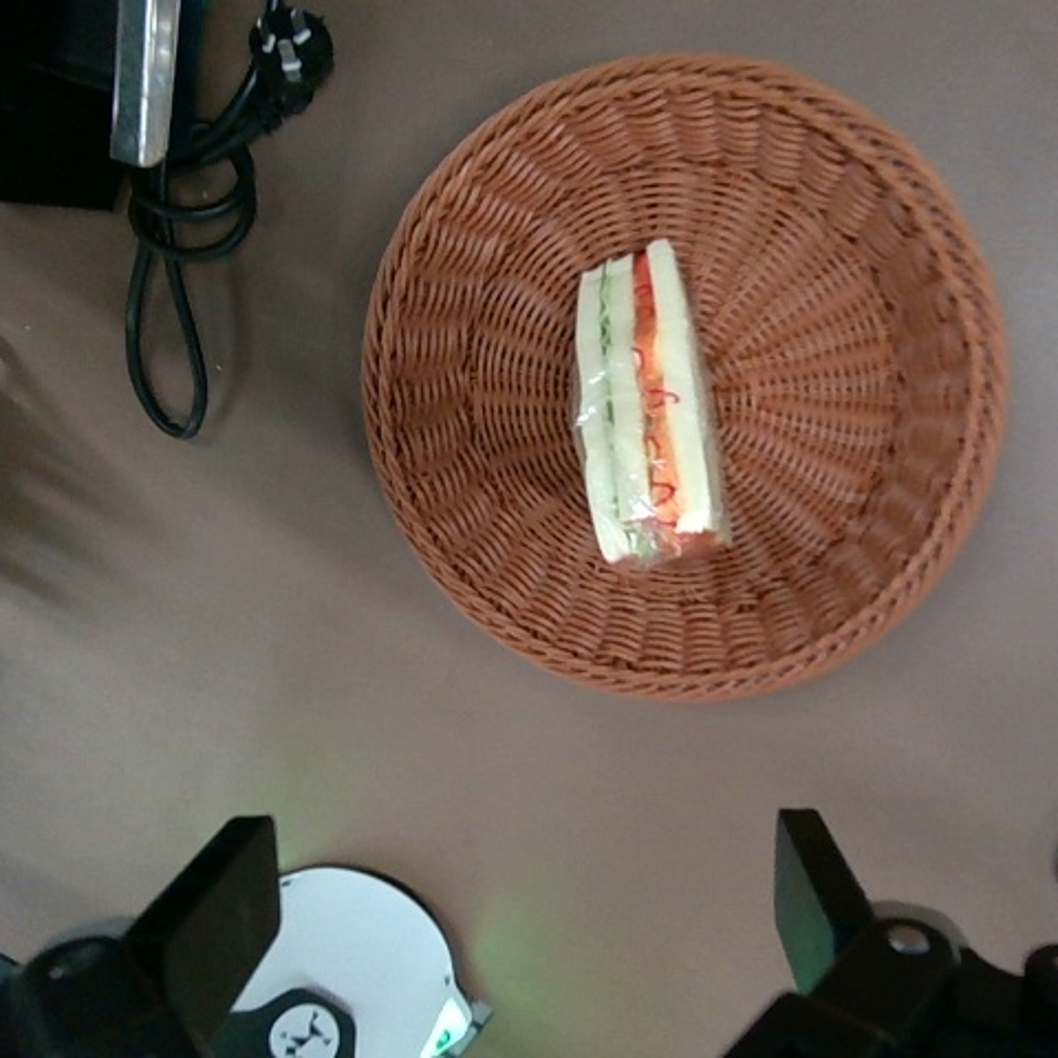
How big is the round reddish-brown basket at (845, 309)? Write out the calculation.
Real size: about 29.0 cm
Opposite edges: (684, 56), (684, 699)
Apparent size = 699 - 56 = 643 px
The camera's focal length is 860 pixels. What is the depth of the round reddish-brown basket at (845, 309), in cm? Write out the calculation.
Depth = focal length * real size / apparent size = 860 * 29.0 / 643 = 38.8 cm
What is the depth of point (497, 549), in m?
0.45
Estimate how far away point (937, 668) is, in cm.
46.4
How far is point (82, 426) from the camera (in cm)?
49.7
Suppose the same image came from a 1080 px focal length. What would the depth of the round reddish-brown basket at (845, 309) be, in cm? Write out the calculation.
Depth = focal length * real size / apparent size = 1080 * 29.0 / 643 = 48.7 cm
